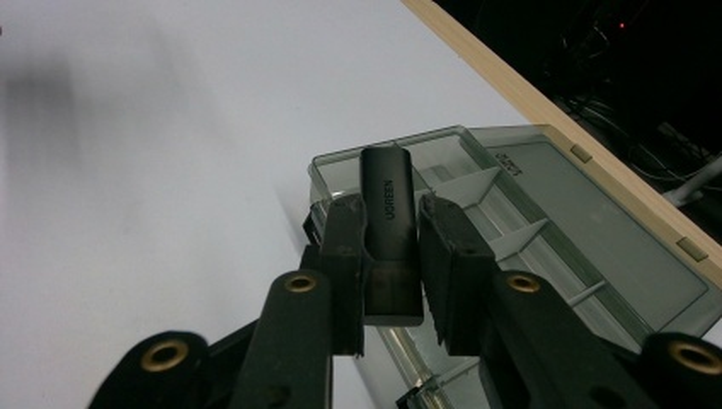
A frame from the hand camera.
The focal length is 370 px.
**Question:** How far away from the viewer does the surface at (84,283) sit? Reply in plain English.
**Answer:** I'd say 8.0 inches.

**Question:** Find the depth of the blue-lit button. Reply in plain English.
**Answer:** I can't find the blue-lit button in this picture.

